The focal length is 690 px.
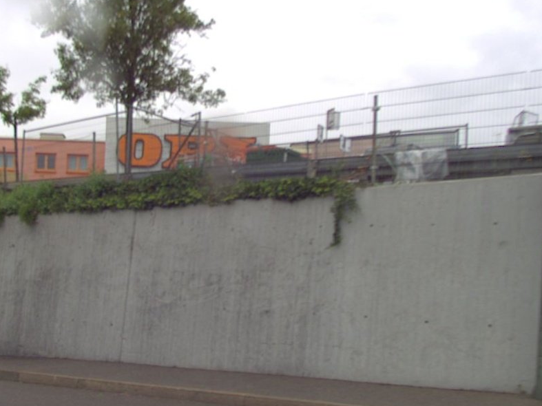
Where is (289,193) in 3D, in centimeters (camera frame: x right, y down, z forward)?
(23, -12, 1014)

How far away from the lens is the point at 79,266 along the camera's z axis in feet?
39.4

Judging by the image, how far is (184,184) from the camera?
11229mm

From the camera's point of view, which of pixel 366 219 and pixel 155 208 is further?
pixel 155 208

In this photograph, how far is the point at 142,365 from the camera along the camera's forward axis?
10.7 metres

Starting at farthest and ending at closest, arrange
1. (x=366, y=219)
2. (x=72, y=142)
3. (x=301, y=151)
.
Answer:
(x=72, y=142)
(x=301, y=151)
(x=366, y=219)

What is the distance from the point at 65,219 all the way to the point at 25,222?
1118 mm

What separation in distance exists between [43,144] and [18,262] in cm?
3281

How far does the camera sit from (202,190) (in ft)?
35.7

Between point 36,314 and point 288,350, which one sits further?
point 36,314

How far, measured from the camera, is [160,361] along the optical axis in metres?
10.6

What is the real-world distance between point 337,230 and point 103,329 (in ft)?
14.7

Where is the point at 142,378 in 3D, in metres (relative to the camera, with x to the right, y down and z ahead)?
(-1.72, 2.29, 8.99)

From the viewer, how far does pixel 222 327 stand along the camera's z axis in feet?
33.8

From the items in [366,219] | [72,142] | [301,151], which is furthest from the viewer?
[72,142]

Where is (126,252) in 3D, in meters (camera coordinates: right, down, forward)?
(-2.48, 0.80, 11.53)

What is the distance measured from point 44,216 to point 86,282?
176 centimetres

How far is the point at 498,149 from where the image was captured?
9.57m

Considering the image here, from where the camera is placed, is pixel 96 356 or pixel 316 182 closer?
pixel 316 182

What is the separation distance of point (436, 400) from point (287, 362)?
2076 millimetres

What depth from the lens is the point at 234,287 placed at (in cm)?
1035

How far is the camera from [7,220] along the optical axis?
1326cm

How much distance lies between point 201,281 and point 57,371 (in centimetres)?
258
